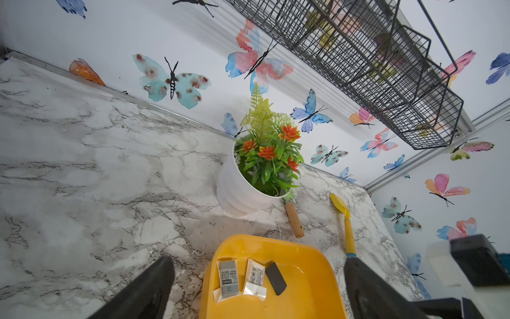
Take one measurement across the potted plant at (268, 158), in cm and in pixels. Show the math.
True span ≈ 12.0 cm
Edge pixels: (233, 145), (298, 170)
Apparent span = √((298 − 233)² + (170 − 145)²) = 70 px
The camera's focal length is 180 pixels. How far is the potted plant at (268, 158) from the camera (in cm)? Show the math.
Depth = focal length × true span / apparent span = 180 × 12.0 / 70 = 30.9 cm
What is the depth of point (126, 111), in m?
0.36
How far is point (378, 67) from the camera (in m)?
0.40
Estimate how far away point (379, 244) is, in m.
0.62
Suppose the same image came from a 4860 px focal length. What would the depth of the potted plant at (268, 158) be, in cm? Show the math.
Depth = focal length × true span / apparent span = 4860 × 12.0 / 70 = 833.1 cm
